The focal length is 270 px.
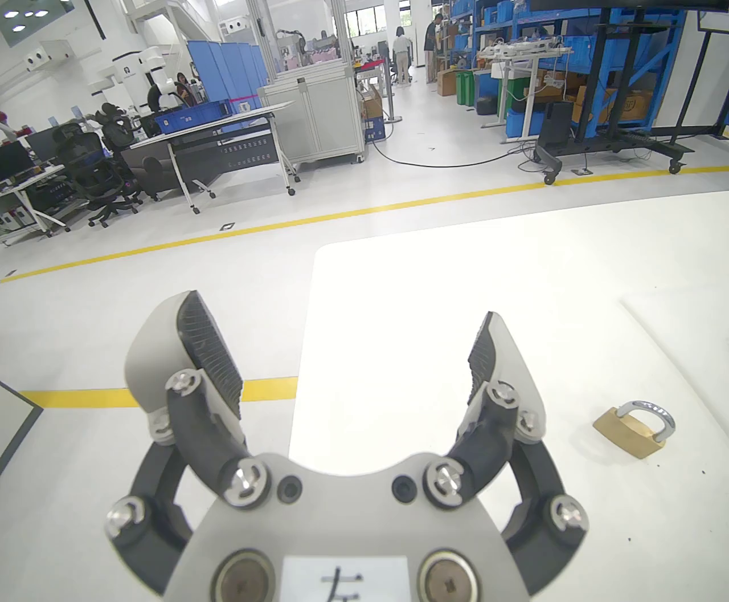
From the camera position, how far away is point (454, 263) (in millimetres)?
436

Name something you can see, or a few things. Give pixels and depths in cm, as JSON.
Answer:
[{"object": "padlock", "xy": [632, 429], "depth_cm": 21.0}]

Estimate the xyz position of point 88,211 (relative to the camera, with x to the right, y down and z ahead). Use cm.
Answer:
(-390.9, -131.1, 374.2)

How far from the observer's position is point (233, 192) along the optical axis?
3.08 meters

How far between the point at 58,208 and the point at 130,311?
3515mm

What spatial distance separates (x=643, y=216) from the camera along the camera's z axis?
432mm

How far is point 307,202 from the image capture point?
8.352 ft

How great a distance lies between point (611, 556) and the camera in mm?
178

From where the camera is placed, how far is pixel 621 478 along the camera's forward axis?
0.691ft

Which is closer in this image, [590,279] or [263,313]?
[590,279]

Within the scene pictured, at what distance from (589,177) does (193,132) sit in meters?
3.38

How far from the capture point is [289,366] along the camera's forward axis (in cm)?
123.3

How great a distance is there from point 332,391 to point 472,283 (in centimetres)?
25.3

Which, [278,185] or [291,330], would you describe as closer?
[291,330]

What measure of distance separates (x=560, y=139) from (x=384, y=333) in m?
2.65

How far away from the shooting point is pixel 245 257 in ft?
6.56

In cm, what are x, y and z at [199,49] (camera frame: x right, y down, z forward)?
(-315.1, -505.6, 508.4)
